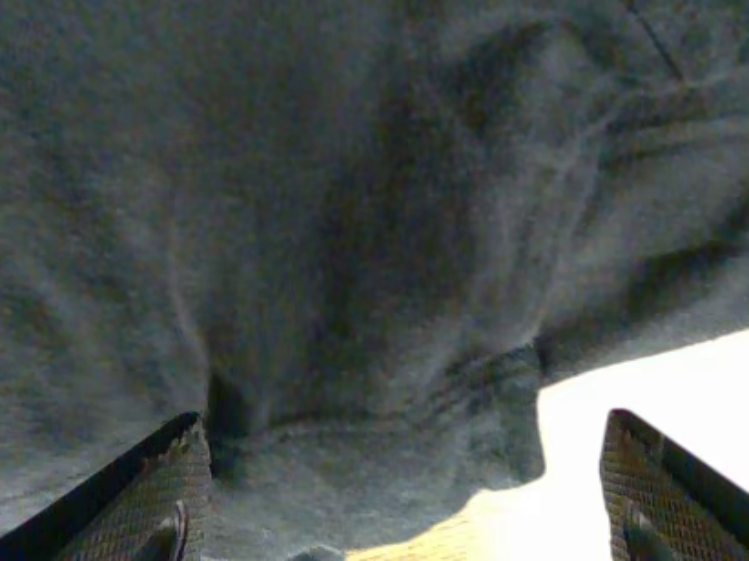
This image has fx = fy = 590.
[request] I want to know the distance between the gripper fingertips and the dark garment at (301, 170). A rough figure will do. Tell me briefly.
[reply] Distance from the claw tips to the dark garment at (301, 170) is estimated at 2in.
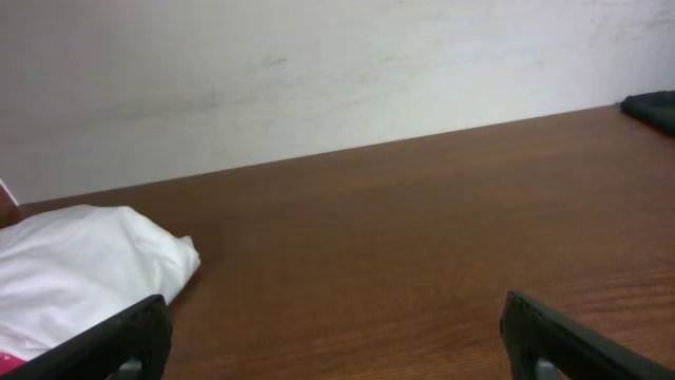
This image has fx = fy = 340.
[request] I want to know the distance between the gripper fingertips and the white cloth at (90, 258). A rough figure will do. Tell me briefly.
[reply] Distance from the claw tips to the white cloth at (90, 258) is estimated at 12in.
